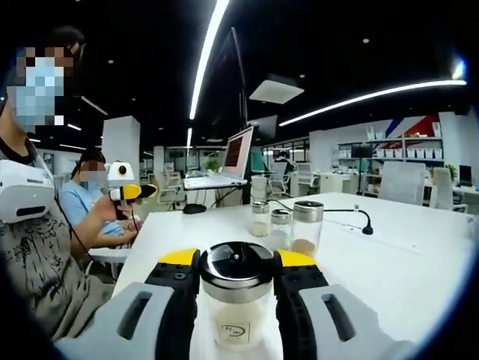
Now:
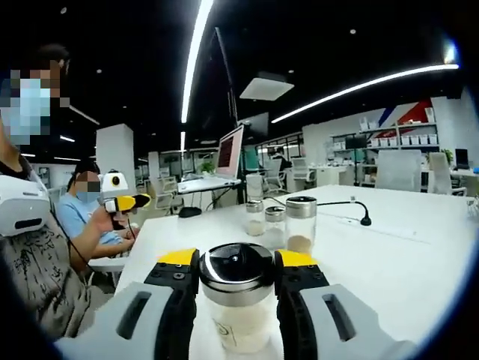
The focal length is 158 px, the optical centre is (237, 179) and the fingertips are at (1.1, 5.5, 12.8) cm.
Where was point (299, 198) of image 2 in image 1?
[307, 202]
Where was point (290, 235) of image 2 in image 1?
[294, 238]
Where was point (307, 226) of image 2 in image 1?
[313, 230]
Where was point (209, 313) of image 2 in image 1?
[208, 310]
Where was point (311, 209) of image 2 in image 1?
[318, 214]
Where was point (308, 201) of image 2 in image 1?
[315, 206]
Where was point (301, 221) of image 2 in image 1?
[307, 225]
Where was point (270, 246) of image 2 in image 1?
[273, 247]
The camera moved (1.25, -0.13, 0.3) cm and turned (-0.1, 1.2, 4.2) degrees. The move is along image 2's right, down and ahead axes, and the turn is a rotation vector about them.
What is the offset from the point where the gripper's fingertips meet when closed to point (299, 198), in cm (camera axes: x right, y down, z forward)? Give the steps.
Match in image 1: (307, 202)
Lens distortion: small
Without the rotation = (307, 202) rotated by (0.1, -1.2, -4.2) degrees = (305, 196)
Shift in x = 305 - 299 = 6 px, too small to triangulate
Depth: about 25.7 cm
Right of the camera: about 10.7 cm
Down from the camera: about 3.3 cm
Offset = (right, down, depth) - fingertips = (10.7, 3.3, 25.7) - (1.1, 5.5, 12.8) = (9.6, -2.2, 12.9) cm
Would the fingertips close on that exact spot? no
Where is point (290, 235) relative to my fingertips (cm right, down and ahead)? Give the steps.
Match in image 1: (294, 238)
Lens distortion: small
Without the rotation = (294, 238) rotated by (0.1, -1.2, -4.2) degrees = (294, 233)
Shift in x = 294 - 290 = 4 px, too small to triangulate
Depth: about 25.1 cm
Right of the camera: about 9.0 cm
Down from the camera: about 9.7 cm
Offset = (right, down, depth) - fingertips = (9.0, 9.7, 25.1) - (1.1, 5.5, 12.8) = (7.9, 4.2, 12.3) cm
Would the fingertips close on that exact spot? no
